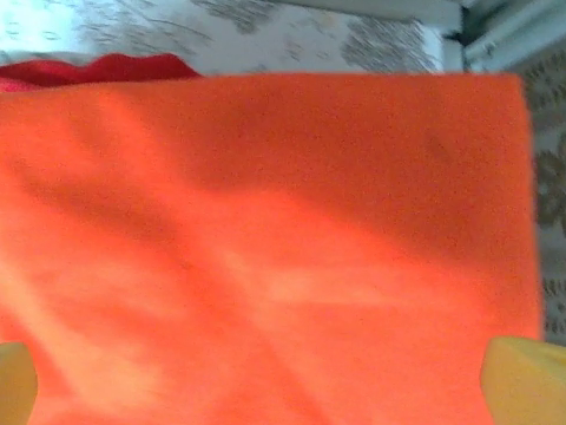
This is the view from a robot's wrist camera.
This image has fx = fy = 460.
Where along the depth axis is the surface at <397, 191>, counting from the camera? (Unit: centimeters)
14.0 cm
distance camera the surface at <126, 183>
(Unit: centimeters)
14.2 cm
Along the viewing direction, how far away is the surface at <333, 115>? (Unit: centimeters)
14.5 cm
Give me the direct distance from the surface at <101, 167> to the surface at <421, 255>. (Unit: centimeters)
10.0 cm
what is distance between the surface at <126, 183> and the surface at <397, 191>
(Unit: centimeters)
8.3 cm
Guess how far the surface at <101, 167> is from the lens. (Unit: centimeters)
14.1 cm
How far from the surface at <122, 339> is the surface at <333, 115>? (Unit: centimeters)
9.7 cm
